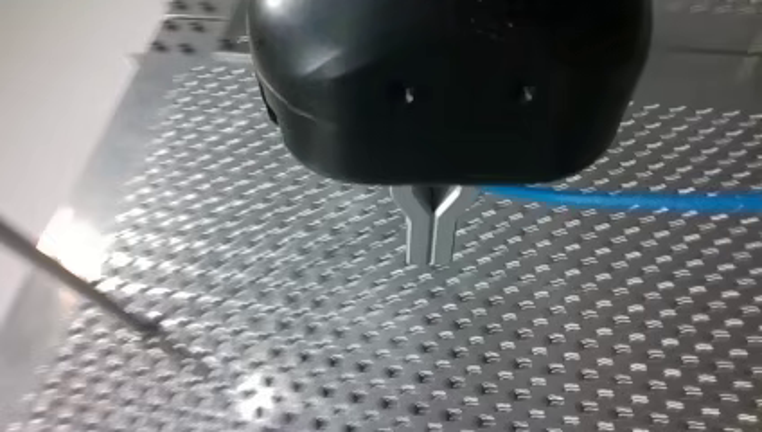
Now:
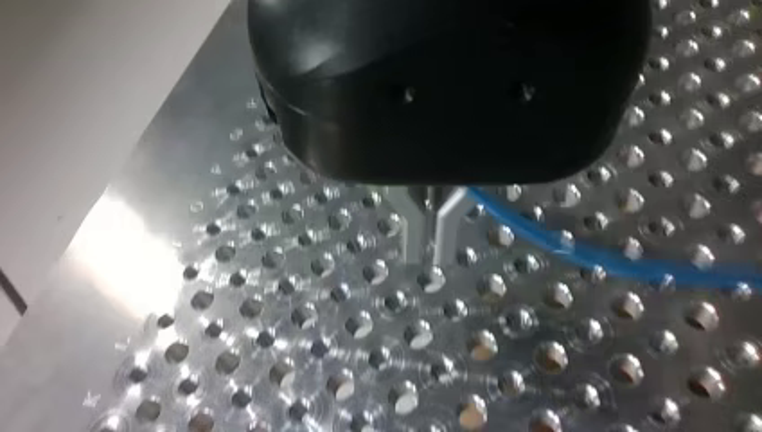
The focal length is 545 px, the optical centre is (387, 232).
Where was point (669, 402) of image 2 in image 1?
out of view
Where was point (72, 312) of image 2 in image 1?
out of view
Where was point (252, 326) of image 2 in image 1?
out of view
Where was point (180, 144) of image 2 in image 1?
[27, 320]
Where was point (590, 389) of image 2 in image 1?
out of view
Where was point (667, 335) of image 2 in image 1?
out of view
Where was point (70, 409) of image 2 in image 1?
out of view
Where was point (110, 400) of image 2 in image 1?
out of view
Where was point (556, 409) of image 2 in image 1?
out of view
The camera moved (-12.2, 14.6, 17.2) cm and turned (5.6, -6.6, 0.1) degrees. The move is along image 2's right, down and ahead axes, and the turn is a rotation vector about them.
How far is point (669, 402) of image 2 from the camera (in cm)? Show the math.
In image 1: out of view, so can't triangulate
Estimated depth ≈ 14.8 cm
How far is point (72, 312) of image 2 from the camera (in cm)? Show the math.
In image 1: out of view, so can't triangulate
Estimated depth ≈ 20.7 cm
